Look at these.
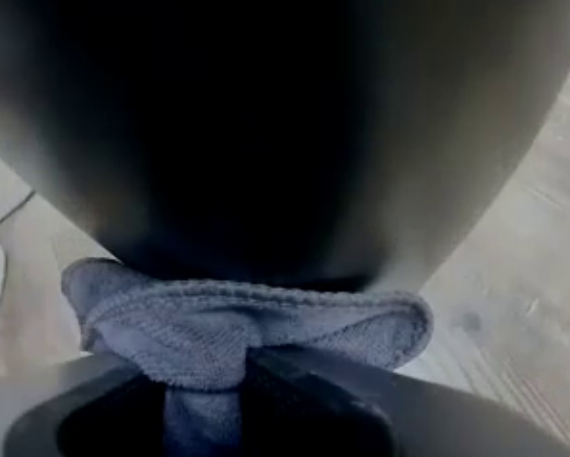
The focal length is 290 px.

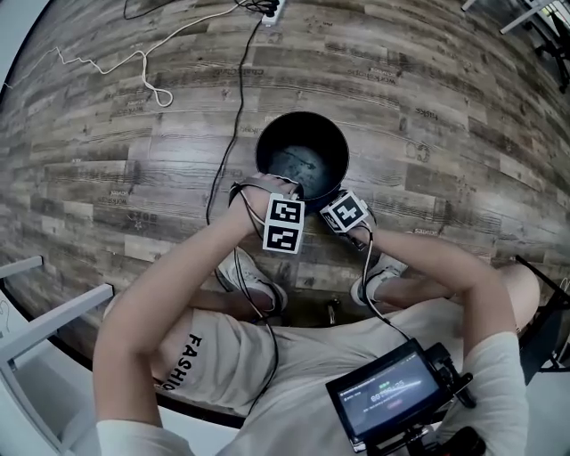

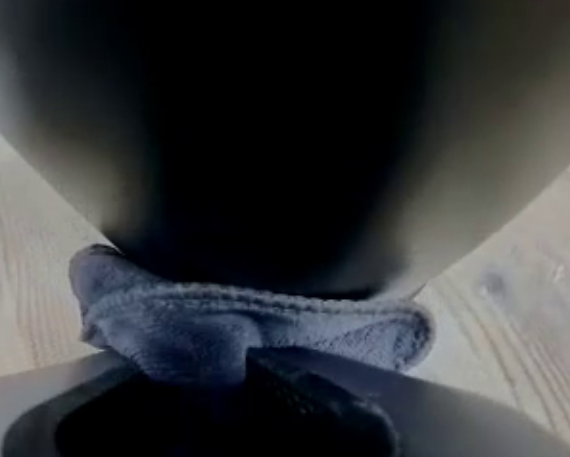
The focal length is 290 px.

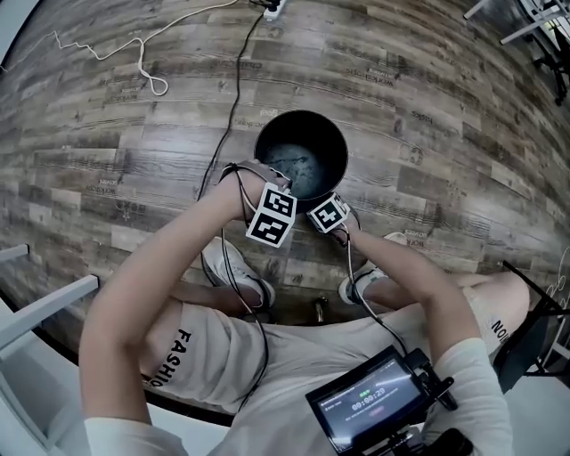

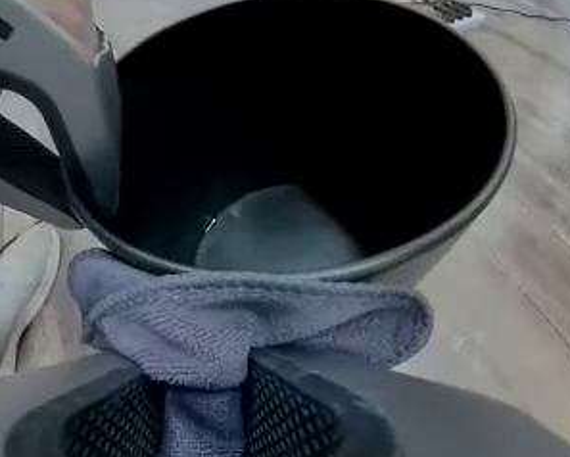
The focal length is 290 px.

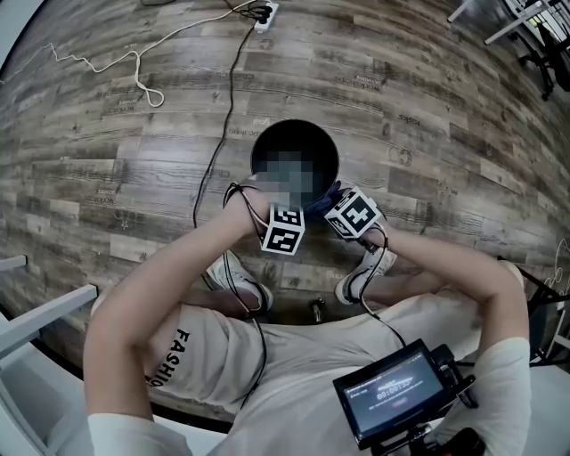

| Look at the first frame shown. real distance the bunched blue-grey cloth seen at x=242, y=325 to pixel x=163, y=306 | 2.6 cm. |
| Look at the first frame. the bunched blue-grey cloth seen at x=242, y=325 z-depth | 9.1 cm. |
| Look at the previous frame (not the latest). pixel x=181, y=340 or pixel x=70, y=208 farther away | Pixel x=70, y=208. |
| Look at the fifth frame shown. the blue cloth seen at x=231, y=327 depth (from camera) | 8.9 cm. |
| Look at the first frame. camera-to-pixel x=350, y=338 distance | 11.0 cm. |
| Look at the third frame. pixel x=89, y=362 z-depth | 7.4 cm. |
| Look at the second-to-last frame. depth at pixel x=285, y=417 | 7.7 cm. |
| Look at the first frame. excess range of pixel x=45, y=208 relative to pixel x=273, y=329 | 20.3 cm. |
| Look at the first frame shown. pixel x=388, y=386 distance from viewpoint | 6.7 cm. |
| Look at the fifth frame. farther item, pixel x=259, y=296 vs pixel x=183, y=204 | Pixel x=183, y=204. |
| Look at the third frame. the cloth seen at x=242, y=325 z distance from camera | 9.2 cm. |
